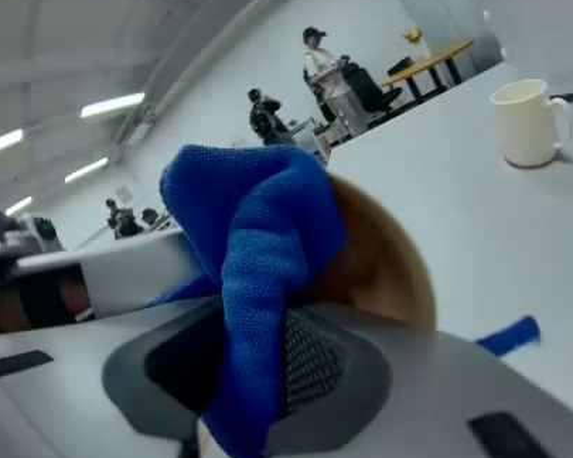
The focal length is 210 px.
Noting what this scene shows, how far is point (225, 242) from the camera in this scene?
0.100 meters

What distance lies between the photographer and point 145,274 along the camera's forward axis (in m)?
0.068

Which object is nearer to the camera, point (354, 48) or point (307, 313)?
point (307, 313)

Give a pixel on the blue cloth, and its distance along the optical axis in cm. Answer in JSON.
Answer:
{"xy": [255, 232], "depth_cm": 9.4}

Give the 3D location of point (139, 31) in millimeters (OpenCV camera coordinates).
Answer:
(-2233, -3018, 1958)

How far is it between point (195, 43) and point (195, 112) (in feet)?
4.838

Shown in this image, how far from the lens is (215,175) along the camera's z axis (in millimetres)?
93

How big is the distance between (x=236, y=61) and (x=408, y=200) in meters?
4.078

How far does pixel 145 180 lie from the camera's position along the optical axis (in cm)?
515.5

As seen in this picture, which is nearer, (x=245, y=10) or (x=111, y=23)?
(x=111, y=23)

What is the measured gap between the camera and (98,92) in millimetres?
2520

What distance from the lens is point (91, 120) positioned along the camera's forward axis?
2915 mm

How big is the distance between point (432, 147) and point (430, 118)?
0.641 ft

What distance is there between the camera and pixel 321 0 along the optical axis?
2130mm

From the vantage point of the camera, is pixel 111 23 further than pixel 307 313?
Yes

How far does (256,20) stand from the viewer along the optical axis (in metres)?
2.505

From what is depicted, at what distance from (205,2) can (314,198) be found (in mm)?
3792

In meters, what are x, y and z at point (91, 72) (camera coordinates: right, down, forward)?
(-3.152, -2.441, 2.013)
